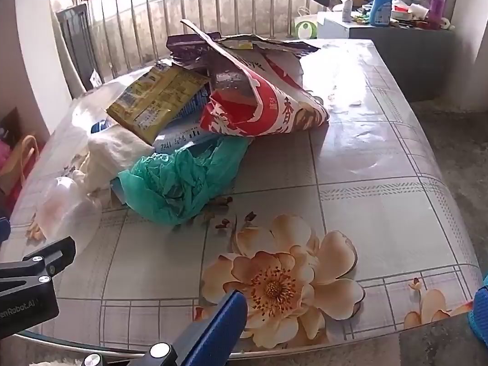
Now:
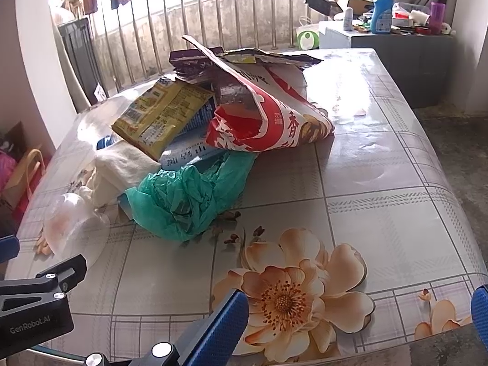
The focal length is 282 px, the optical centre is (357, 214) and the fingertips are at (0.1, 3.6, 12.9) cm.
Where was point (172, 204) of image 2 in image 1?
[165, 187]
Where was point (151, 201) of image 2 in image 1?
[144, 184]
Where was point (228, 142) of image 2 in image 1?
[222, 126]
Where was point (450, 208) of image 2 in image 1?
[442, 199]
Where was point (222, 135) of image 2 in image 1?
[216, 119]
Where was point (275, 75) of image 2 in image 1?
[272, 62]
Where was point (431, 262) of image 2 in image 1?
[422, 251]
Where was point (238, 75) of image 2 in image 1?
[235, 60]
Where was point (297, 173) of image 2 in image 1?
[291, 160]
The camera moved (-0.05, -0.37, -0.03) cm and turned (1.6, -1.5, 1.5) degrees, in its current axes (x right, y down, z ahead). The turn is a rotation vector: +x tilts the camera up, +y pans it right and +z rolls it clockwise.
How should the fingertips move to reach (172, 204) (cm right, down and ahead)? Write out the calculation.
Match in image 1: (165, 187)
Lens distortion: too large to triangulate
Depth ≈ 17.4 cm
Right of the camera ≈ -13.5 cm
Down from the camera ≈ -0.8 cm
Offset = (right, down, depth) - fingertips = (-13.5, -0.8, 17.4) - (0.1, 3.6, 12.9) = (-13.6, -4.4, 4.5) cm
Between the fingers? no
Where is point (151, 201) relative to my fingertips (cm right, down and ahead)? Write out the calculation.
Match in image 1: (144, 184)
Lens distortion: too large to triangulate
Depth ≈ 16.9 cm
Right of the camera ≈ -15.4 cm
Down from the camera ≈ -1.0 cm
Offset = (right, down, depth) - fingertips = (-15.4, -1.0, 16.9) - (0.1, 3.6, 12.9) = (-15.5, -4.6, 4.0) cm
Between the fingers? no
